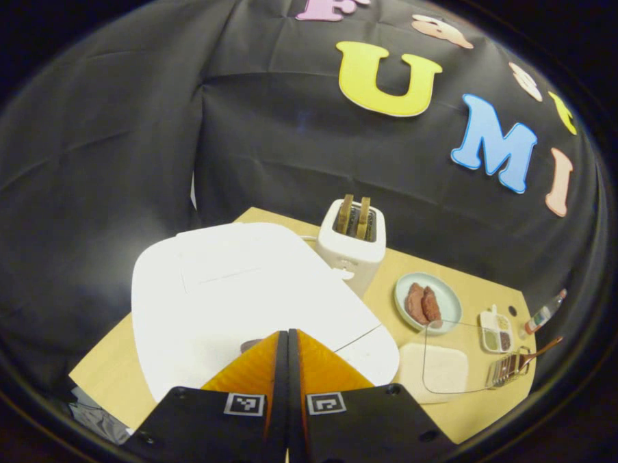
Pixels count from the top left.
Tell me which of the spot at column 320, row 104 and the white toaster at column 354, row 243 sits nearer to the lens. white toaster at column 354, row 243
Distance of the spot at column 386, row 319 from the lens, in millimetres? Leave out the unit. 464
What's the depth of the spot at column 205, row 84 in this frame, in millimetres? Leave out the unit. 606
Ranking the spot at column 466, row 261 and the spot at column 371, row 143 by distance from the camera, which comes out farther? spot at column 466, row 261
